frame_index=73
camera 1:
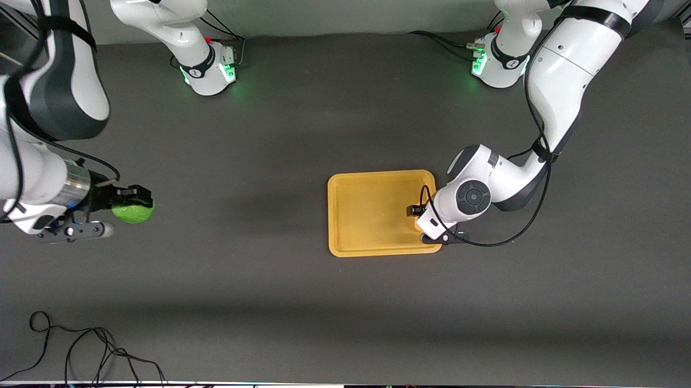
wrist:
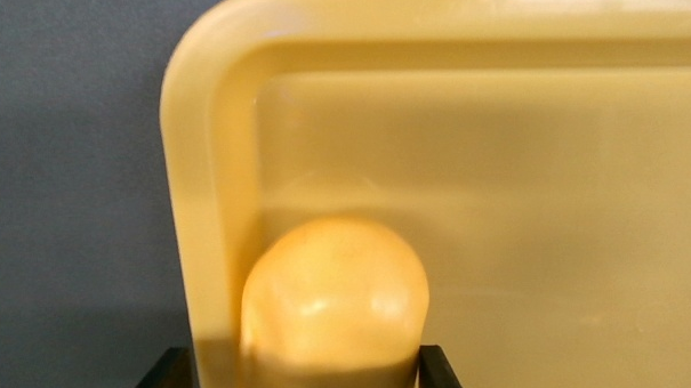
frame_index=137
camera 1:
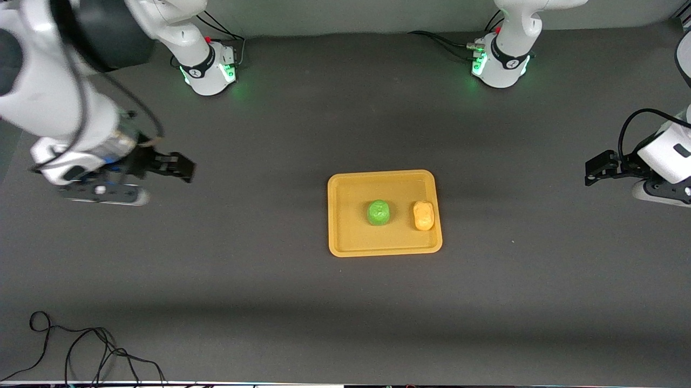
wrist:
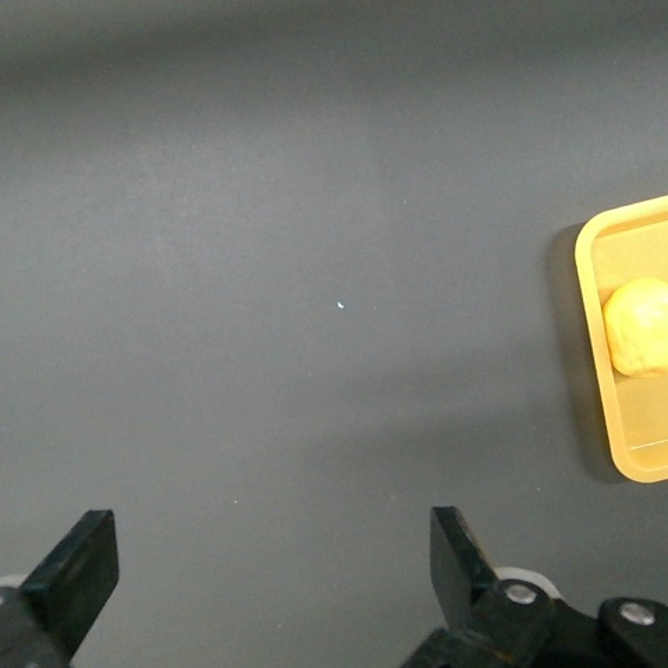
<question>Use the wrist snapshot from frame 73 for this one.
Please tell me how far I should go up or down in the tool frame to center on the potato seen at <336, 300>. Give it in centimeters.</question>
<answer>4 cm up</answer>
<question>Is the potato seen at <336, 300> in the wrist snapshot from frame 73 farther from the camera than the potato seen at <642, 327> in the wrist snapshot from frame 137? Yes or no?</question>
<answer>no</answer>
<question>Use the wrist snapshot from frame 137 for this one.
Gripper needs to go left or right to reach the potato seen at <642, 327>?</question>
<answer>right</answer>
